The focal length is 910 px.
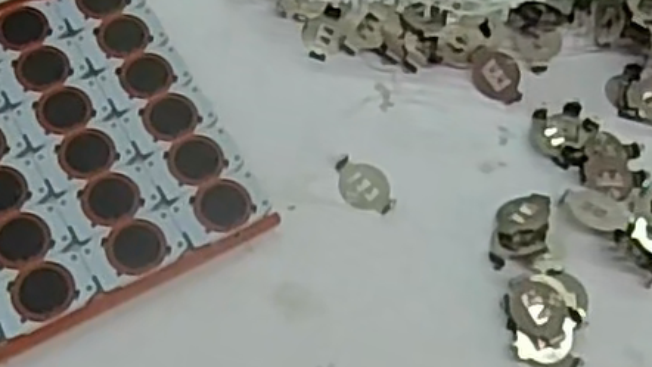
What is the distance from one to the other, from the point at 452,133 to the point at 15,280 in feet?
0.49

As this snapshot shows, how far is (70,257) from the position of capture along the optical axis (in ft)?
0.88

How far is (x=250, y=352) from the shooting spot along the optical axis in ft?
0.89

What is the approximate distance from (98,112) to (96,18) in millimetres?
38

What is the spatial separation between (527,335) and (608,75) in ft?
0.35

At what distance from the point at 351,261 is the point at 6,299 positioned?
0.342ft

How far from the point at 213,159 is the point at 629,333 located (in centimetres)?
13.7

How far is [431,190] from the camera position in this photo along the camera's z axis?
304 millimetres

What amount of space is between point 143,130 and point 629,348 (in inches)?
6.41

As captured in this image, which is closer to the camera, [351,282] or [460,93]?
[351,282]

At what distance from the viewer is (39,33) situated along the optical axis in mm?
300

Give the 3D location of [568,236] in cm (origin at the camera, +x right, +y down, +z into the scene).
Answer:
(7.6, 1.6, 30.1)

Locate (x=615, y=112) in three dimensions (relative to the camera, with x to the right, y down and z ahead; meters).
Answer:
(0.100, -0.026, 0.327)

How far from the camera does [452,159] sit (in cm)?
31.1

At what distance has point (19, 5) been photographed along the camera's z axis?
0.993 ft

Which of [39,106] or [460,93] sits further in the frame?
[460,93]

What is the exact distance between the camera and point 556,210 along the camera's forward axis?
0.30m

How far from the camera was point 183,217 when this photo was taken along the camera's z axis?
0.918 ft

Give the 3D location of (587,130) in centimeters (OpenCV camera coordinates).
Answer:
(8.9, -1.9, 32.2)

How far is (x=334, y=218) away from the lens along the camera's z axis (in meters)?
0.29
